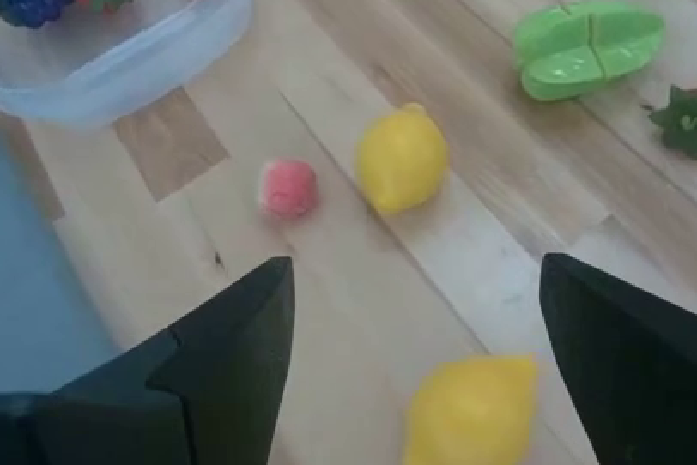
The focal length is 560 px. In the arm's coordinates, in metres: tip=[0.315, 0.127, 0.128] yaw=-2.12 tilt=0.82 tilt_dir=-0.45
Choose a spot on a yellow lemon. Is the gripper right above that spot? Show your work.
Yellow lemon: pixel (469, 417)
Spot straight below the gripper: (427, 371)
Gap right in the image ~ 0.014 m
Gap up in the image ~ -0.021 m
Image right, in the arm's axes = (cos(yaw), sin(yaw)) = (cos(-2.12), sin(-2.12)) = (-0.522, -0.853)
Image up, in the arm's axes = (-sin(yaw), cos(yaw)) = (0.853, -0.522)
Move = gap right * image right + gap up * image up = 0.014 * (-0.522, -0.853) + (-0.021) * (0.853, -0.522) = (-0.025, -0.001) m
New position = tip + move = (0.315, 0.127) + (-0.025, -0.001) = (0.290, 0.126) m
Length of the move = sqrt((-0.025)**2 + (-0.001)**2) = 0.025 m
Lined up (within 0.02 m)? 0.025 >= 0.02, so no
